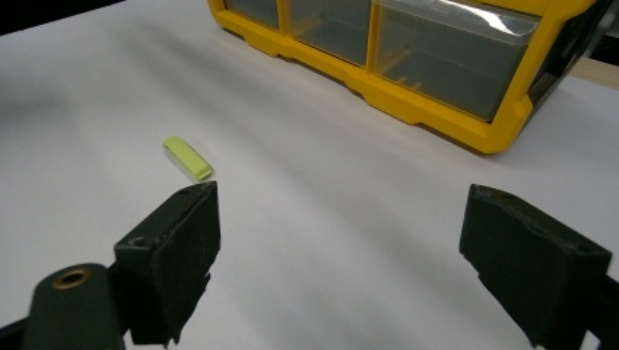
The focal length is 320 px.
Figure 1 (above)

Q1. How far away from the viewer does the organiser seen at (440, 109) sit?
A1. 0.26 m

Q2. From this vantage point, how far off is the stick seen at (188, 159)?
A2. 0.26 m

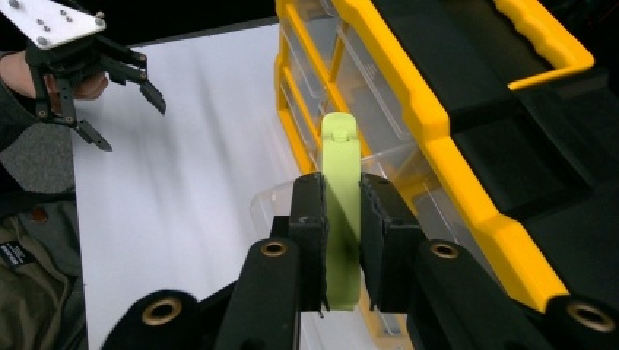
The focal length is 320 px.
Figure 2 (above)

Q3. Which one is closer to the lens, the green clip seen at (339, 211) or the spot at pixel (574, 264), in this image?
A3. The green clip seen at (339, 211)

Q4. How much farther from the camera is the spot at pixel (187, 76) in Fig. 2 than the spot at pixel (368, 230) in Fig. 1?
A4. 0.35 m

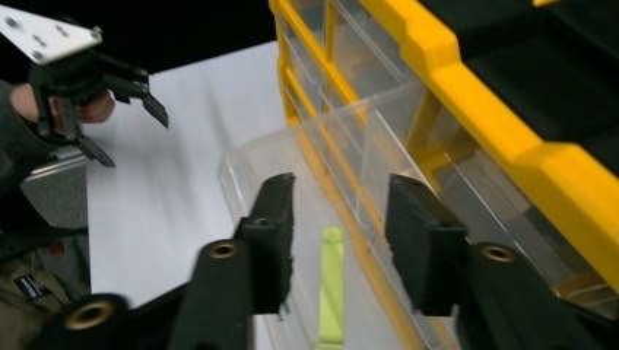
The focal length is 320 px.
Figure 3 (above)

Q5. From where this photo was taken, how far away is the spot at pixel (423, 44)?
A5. 0.14 m

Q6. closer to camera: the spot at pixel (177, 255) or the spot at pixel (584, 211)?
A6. The spot at pixel (584, 211)

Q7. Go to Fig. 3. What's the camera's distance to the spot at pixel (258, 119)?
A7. 0.54 m

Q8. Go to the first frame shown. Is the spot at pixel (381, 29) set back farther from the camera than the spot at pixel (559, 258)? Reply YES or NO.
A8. YES

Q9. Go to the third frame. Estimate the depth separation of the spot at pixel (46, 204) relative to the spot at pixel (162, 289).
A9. 0.78 m

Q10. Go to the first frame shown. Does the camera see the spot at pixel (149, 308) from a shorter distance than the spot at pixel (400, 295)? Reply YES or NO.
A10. YES

